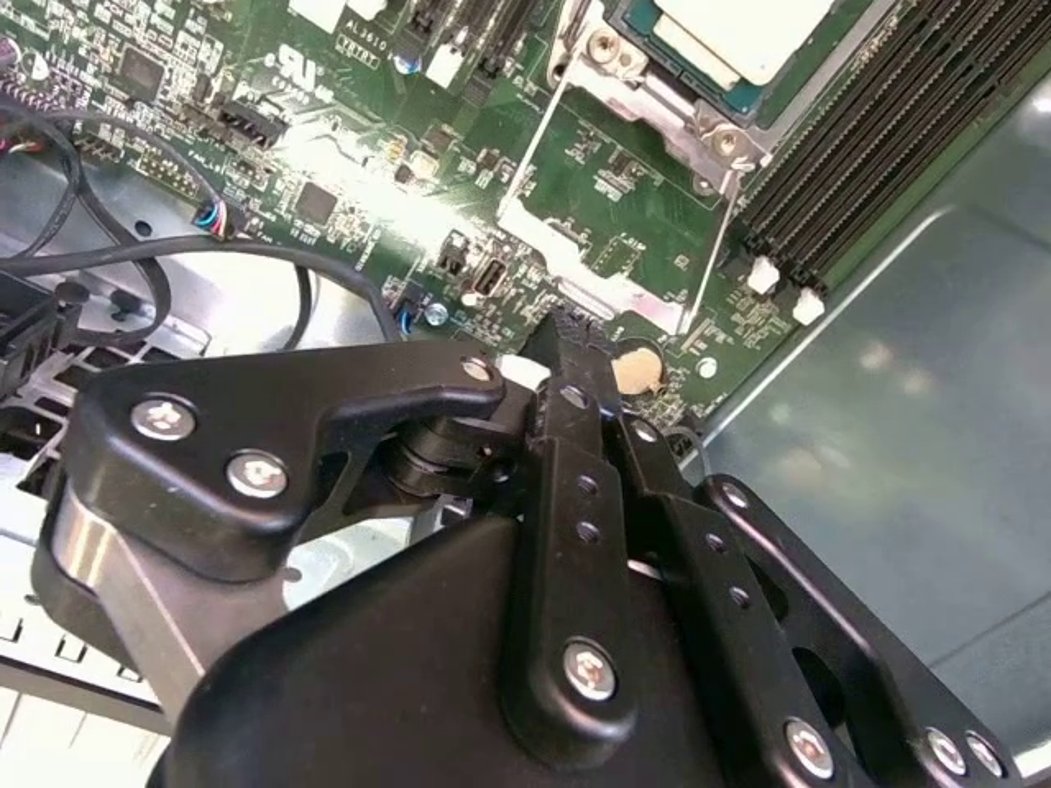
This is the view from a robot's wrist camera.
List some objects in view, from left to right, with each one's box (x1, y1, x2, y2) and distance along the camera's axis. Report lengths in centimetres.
1. black cable: [0, 235, 401, 341], 21.0 cm
2. green motherboard: [0, 0, 1046, 425], 19.7 cm
3. black cable: [0, 102, 84, 258], 19.1 cm
4. black cable: [41, 108, 223, 204], 19.0 cm
5. black cable: [74, 179, 172, 346], 20.9 cm
6. black cable: [282, 264, 314, 350], 22.5 cm
7. black memory slot: [480, 0, 540, 79], 17.9 cm
8. black memory slot: [742, 0, 961, 230], 20.4 cm

